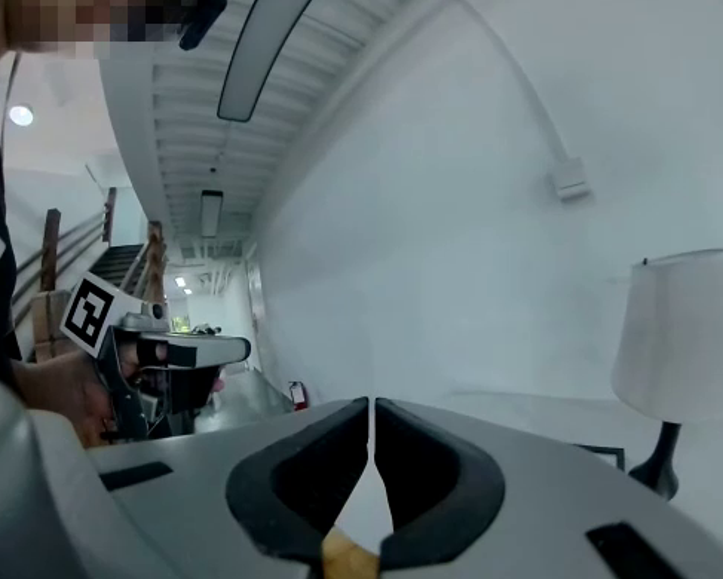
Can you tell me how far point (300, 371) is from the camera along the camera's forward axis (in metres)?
2.064

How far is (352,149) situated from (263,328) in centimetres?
282.4

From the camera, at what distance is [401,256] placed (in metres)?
0.912

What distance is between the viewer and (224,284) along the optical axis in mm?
4713

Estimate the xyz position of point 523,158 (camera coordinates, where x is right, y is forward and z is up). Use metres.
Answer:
(0.453, 0.494, 0.375)

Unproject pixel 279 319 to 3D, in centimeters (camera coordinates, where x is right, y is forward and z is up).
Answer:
(-90.4, 240.7, -33.5)

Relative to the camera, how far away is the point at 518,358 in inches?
22.20

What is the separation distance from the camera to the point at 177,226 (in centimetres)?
289.4

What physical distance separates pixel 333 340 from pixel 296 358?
0.884 m

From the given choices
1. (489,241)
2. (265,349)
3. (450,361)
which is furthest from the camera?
(265,349)

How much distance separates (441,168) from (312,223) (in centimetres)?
104.0

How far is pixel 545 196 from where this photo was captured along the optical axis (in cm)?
46.7

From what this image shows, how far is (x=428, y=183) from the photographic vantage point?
2.512 feet

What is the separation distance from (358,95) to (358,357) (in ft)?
4.824

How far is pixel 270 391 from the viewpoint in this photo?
9.892ft

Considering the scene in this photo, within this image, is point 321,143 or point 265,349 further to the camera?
point 265,349

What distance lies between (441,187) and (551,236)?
15.70 inches

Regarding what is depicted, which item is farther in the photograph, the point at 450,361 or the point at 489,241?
the point at 450,361

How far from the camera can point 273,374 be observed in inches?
120.24

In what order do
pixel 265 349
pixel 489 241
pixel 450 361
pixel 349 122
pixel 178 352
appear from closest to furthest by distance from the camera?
pixel 178 352, pixel 489 241, pixel 450 361, pixel 349 122, pixel 265 349

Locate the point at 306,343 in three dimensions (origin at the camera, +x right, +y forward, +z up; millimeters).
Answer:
(-466, 1847, -457)

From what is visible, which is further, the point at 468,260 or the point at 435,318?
the point at 435,318

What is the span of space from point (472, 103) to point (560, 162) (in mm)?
363
